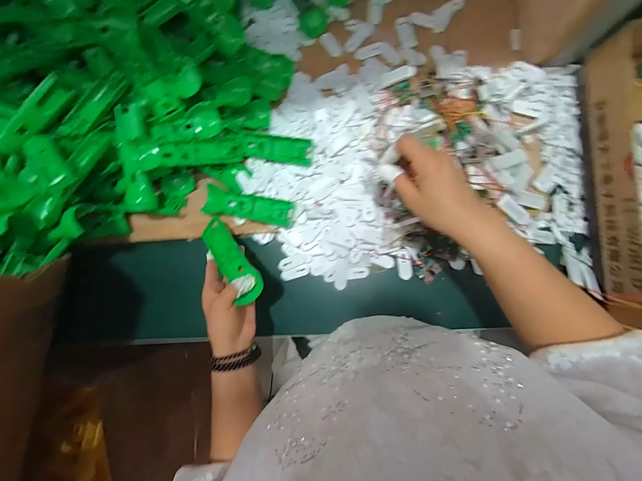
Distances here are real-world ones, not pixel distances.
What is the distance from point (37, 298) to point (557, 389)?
53.2 centimetres

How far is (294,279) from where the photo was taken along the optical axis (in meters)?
0.498

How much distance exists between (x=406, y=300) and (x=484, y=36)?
0.463 meters

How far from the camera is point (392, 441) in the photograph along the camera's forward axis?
0.220 m

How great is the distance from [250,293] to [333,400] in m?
0.176

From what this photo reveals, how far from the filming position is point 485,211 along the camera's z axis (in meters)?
0.320

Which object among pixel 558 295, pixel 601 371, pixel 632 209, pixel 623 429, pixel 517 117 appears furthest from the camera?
pixel 517 117

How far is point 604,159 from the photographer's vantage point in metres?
0.403

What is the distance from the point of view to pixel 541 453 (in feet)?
0.627

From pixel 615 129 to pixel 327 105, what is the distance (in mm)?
392

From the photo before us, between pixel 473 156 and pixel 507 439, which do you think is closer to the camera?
pixel 507 439

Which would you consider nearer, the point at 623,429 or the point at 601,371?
the point at 623,429

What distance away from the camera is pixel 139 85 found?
443mm

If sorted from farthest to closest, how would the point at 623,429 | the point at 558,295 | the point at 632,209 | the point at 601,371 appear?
the point at 632,209, the point at 558,295, the point at 601,371, the point at 623,429

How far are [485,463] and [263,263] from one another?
392 mm

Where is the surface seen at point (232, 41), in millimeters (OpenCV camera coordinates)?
(-146, -323, 470)

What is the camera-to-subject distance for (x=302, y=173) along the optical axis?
0.489m

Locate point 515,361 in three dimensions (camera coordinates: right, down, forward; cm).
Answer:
(17.1, 10.7, 25.9)

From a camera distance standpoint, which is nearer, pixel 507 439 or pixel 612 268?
pixel 507 439

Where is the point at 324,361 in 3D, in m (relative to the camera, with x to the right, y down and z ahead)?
(0.003, 0.134, 0.323)

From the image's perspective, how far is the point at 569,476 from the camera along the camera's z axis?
0.577ft

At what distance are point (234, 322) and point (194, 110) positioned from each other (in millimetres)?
338

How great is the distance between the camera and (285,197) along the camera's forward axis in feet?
1.625
